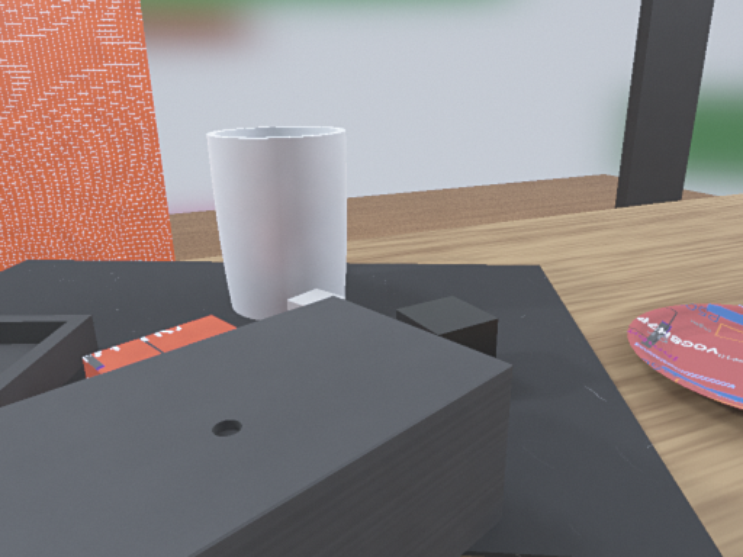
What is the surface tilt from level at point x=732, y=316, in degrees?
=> 24 deg
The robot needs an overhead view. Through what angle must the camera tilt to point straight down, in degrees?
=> 71 deg
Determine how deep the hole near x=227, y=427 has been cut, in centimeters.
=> 0.3cm
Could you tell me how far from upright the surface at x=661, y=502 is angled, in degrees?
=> 90 deg
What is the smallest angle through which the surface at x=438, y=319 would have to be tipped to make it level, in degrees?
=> 0 deg
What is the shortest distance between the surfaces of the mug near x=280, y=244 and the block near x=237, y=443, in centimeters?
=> 11.2cm
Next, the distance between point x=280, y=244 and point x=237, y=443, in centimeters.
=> 20.9cm
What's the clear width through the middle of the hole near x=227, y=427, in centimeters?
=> 0.8cm
